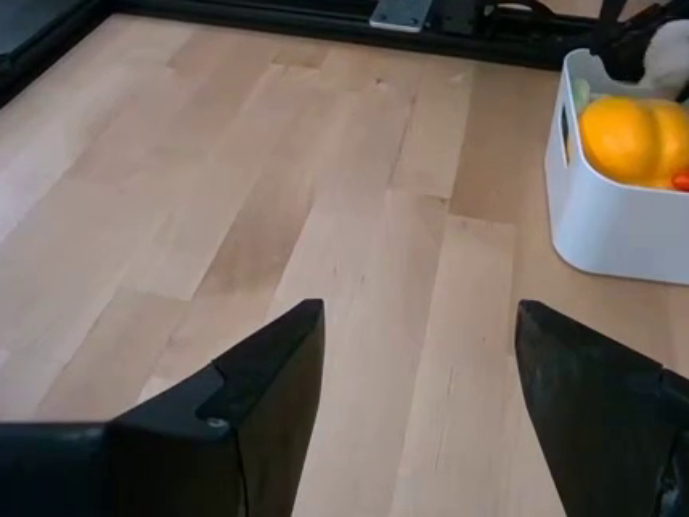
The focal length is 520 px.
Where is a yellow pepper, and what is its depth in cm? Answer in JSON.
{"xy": [640, 132], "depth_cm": 28.0}
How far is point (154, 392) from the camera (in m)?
0.27
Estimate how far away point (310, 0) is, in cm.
53.0
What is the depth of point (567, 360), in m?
0.08
